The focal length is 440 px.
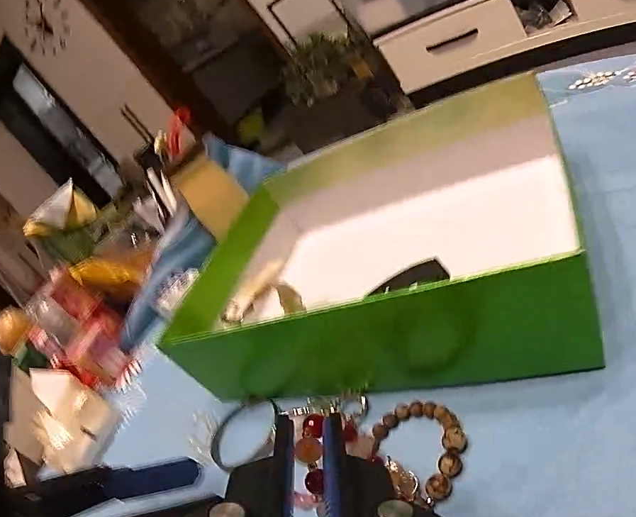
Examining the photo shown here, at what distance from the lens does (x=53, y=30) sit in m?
2.358

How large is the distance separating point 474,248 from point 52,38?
330.6cm

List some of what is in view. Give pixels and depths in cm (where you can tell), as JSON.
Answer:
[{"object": "beads", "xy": [310, 450]}, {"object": "green box", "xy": [460, 337], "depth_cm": 18.5}]

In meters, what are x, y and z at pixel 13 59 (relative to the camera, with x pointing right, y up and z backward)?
(-2.531, 1.803, -2.763)

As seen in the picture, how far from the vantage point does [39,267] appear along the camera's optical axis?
12.161 feet

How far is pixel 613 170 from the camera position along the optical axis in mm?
258

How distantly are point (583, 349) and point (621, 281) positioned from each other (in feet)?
0.205

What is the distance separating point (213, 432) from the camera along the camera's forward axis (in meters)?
0.300

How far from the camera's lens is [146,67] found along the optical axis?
8.017 ft

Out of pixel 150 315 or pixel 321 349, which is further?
pixel 150 315

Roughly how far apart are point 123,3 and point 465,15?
2199 mm

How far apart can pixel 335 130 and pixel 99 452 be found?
1.694 m

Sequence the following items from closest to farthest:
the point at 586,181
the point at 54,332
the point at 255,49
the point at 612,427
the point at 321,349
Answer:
the point at 612,427 < the point at 321,349 < the point at 586,181 < the point at 54,332 < the point at 255,49

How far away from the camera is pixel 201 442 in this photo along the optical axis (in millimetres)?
299

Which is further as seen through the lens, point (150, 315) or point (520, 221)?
point (150, 315)

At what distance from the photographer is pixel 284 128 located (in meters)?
3.043

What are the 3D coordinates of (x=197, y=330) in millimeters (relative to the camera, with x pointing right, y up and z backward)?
(-93, -54, -323)

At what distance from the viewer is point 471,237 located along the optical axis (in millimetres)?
295
